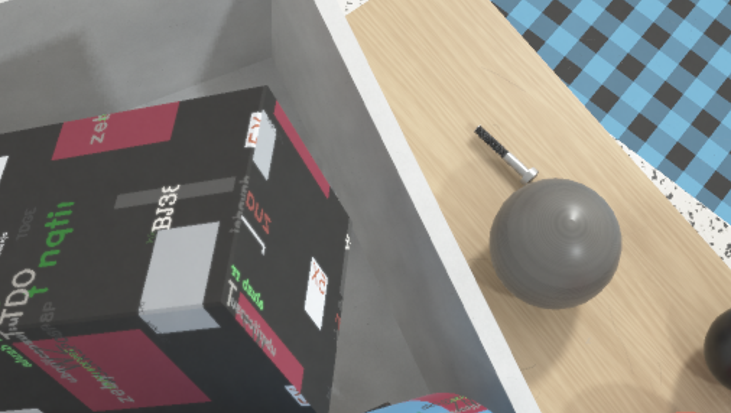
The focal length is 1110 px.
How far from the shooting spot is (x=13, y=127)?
481 millimetres

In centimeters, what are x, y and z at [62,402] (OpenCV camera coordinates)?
(-9.2, 5.9, 33.8)

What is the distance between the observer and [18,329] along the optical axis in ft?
0.996

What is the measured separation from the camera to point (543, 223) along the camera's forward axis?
0.454 metres

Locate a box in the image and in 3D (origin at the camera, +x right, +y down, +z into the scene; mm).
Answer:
(62, 286), at (-83, 22, 306)

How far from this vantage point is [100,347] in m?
0.307

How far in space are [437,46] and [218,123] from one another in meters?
0.234

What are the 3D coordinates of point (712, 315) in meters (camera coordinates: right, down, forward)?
(0.159, 0.050, 0.504)

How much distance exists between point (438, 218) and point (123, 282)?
12.3 centimetres

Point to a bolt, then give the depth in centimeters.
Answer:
(507, 156), 51.4 centimeters

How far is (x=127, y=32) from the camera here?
1.478 ft

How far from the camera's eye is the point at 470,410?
33.8 cm

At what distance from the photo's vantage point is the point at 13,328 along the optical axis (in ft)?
0.997

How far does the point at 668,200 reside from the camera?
0.521m
